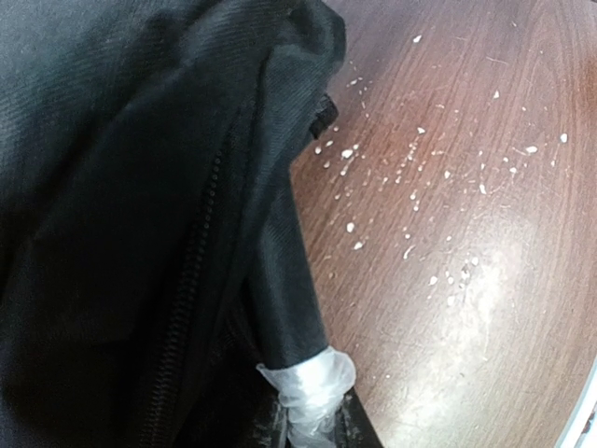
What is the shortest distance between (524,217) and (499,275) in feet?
0.121

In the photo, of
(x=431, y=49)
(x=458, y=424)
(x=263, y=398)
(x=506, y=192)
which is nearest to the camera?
(x=263, y=398)

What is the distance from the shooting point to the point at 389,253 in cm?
14.8

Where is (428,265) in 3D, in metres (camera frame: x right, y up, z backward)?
(0.059, -0.016, -0.144)

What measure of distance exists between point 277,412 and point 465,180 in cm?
14.2

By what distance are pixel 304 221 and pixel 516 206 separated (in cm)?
11.6

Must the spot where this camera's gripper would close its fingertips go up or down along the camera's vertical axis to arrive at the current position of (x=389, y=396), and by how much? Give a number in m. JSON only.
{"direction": "down", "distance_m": 0.024}

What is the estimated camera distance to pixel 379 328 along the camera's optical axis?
5.53 inches

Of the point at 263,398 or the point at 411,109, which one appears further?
the point at 411,109

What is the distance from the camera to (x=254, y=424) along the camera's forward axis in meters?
0.064

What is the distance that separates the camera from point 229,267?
0.248 feet

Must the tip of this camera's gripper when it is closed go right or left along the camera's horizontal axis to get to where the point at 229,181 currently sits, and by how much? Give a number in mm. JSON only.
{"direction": "left", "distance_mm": 21}

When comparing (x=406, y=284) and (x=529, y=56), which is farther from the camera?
(x=529, y=56)

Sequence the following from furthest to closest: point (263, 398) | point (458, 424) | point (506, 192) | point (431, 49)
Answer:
point (431, 49) > point (506, 192) > point (458, 424) > point (263, 398)

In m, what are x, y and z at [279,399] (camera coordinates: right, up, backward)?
(-0.007, -0.043, -0.074)

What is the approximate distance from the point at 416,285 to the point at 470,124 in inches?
3.87

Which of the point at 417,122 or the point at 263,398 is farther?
the point at 417,122

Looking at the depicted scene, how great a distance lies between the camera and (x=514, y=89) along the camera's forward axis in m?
0.159

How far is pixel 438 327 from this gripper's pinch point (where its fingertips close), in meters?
0.077

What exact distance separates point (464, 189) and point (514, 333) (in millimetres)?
80

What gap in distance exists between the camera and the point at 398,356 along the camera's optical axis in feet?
0.447

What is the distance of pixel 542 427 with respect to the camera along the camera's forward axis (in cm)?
11.4

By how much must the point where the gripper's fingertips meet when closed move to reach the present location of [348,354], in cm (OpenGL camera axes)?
(1.9, -0.4, -4.7)

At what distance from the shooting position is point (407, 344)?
0.137 m

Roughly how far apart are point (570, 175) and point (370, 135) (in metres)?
0.129

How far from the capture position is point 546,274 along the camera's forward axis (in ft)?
0.438

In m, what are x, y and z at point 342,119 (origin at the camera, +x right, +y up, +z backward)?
(0.020, 0.063, -0.167)
